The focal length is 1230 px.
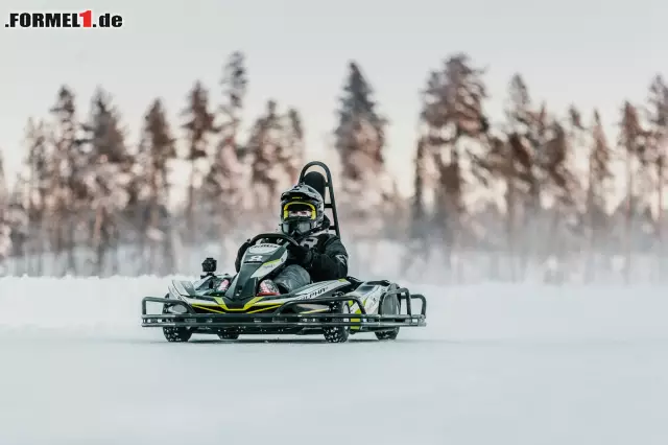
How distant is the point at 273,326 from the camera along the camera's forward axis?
16.6 metres

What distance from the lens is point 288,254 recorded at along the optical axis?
18.0 meters

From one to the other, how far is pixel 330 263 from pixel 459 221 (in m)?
61.6

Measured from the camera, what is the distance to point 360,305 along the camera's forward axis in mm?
17047

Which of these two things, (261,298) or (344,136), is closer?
(261,298)

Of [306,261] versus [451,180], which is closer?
[306,261]

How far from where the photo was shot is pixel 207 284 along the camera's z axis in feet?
59.7

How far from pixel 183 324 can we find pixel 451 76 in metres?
60.3

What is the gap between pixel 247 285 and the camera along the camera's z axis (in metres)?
17.2

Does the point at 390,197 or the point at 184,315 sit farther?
the point at 390,197

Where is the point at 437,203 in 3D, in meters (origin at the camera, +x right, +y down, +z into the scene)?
(6.73, -1.25, 79.88)

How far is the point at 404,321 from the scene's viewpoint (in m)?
18.4

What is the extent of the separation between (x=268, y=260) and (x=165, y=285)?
50.2ft

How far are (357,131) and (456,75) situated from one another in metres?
6.95

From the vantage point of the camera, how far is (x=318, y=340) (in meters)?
18.1

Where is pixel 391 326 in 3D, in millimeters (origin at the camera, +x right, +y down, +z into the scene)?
(834, 1496, 17766)

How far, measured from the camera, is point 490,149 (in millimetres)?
77938

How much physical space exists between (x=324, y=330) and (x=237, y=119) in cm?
6346

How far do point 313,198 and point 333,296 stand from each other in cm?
209

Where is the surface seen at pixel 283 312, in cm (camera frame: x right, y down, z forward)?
(-69, 123, 1686)

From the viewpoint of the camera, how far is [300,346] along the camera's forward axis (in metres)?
16.3
